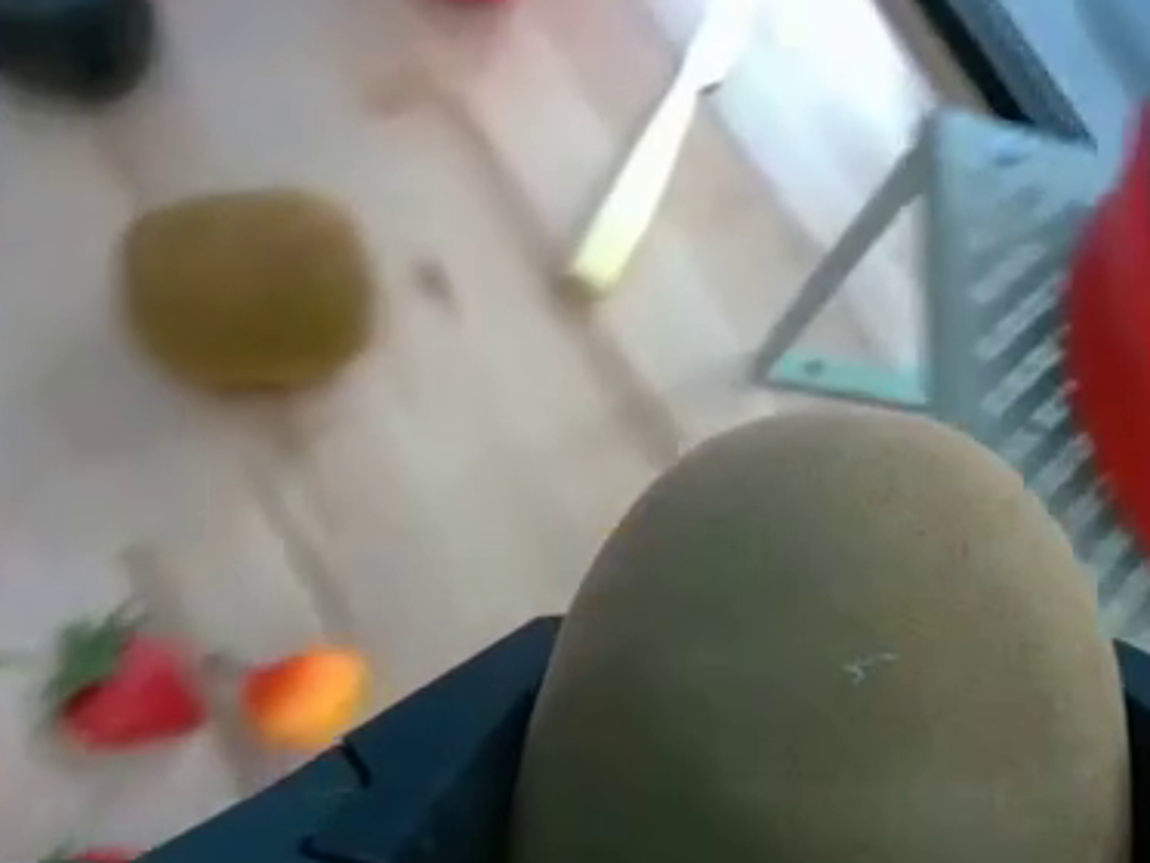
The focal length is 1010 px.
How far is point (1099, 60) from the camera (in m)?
0.510
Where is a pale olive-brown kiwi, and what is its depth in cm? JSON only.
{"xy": [827, 784], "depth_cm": 7.0}
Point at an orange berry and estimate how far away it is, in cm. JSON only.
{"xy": [306, 691], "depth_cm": 27.5}
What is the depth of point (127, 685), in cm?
26.1
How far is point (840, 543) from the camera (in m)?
0.077
